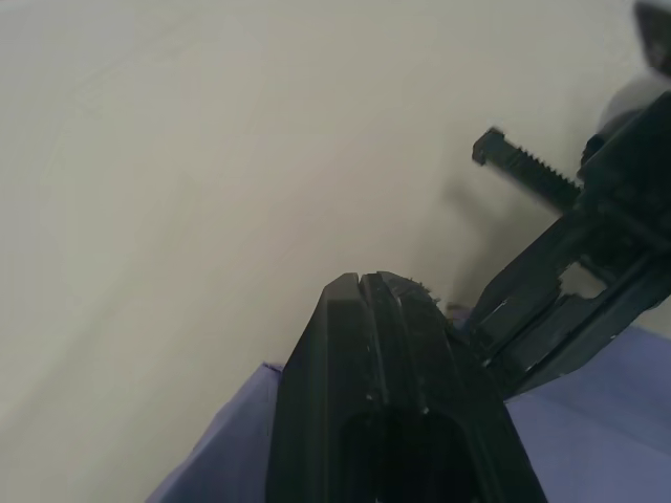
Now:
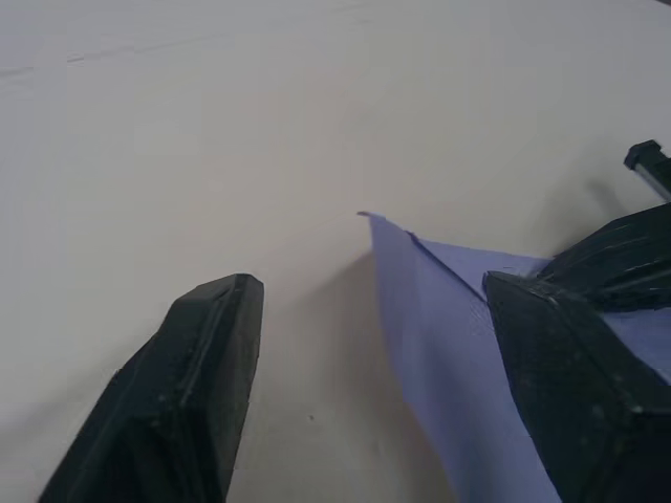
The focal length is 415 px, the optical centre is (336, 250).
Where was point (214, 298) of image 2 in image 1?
on the gripper
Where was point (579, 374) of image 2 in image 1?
on the gripper
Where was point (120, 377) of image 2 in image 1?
on the gripper
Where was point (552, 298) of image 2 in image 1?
on the gripper
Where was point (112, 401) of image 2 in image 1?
on the gripper
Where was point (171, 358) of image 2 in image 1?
on the gripper
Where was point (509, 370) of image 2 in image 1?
on the gripper
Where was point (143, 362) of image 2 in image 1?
on the gripper
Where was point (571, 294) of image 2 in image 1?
on the gripper
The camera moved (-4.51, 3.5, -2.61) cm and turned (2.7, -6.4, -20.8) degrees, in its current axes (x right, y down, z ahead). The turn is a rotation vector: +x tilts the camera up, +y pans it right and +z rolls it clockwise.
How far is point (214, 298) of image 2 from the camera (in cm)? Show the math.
In image 1: it moves with the camera, so can't triangulate
Depth: about 7.5 cm
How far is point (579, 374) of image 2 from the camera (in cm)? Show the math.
In image 1: it moves with the camera, so can't triangulate
Depth: about 6.2 cm
